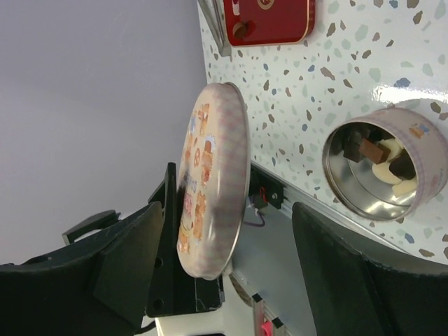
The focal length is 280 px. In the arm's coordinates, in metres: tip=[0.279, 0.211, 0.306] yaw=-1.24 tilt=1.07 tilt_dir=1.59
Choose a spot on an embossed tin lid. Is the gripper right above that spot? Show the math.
Embossed tin lid: at (215, 164)
Going straight down, the gripper lands at: (226, 205)
Gap right in the image ≈ -0.009 m
Gap up in the image ≈ 0.022 m
Image right, in the arm's axes = (cos(yaw), sin(yaw)) = (cos(-1.24), sin(-1.24)) = (0.325, -0.946)
Image up, in the arm's axes = (-sin(yaw), cos(yaw)) = (0.946, 0.325)
Move = gap right × image right + gap up × image up = -0.009 × (0.325, -0.946) + 0.022 × (0.946, 0.325) = (0.018, 0.016) m
Target = tip + move = (0.279, 0.211) + (0.018, 0.016) = (0.297, 0.227) m
Length of the move = √(0.018² + 0.016²) = 0.024 m
Lined up (within 0.02 m)? 0.024 ≥ 0.02, so no
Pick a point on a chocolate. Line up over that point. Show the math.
Chocolate: at (375, 153)
Going straight down, the gripper lands at: (226, 205)
Gap right in the image ≈ -0.068 m (measured parallel to the ground, though from here the point appears right of the landing spot)
Gap up in the image ≈ -0.079 m (measured parallel to the ground, though from here the point appears above the landing spot)
Image right, in the arm's axes = (cos(yaw), sin(yaw)) = (cos(-1.24), sin(-1.24)) = (0.325, -0.946)
Image up, in the arm's axes = (-sin(yaw), cos(yaw)) = (0.946, 0.325)
Move = gap right × image right + gap up × image up = -0.068 × (0.325, -0.946) + (-0.079) × (0.946, 0.325) = (-0.097, 0.039) m
Target = tip + move = (0.279, 0.211) + (-0.097, 0.039) = (0.182, 0.250) m
Length of the move = √((-0.097)² + 0.039²) = 0.105 m
Already lined up (within 0.02 m)? 0.105 ≥ 0.02, so no
